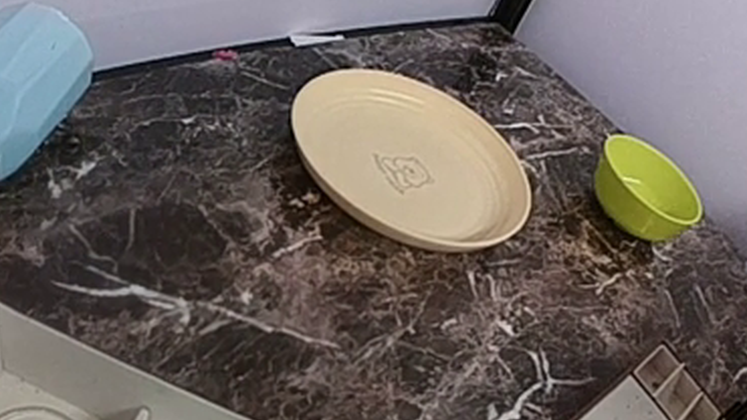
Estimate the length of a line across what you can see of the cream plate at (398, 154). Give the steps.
Actual span: about 19.5 cm
Edges: (294, 112), (527, 212)
Apparent span = sqrt((527 - 294)^2 + (212 - 112)^2) = 254 px
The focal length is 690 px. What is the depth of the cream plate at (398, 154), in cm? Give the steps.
Depth = focal length * actual span / apparent span = 690 * 19.5 / 254 = 53.0 cm
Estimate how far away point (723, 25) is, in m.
0.635
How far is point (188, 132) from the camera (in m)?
0.498
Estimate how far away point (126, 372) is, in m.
0.293
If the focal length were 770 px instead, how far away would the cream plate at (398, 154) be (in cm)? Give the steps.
Depth = focal length * actual span / apparent span = 770 * 19.5 / 254 = 59.1 cm
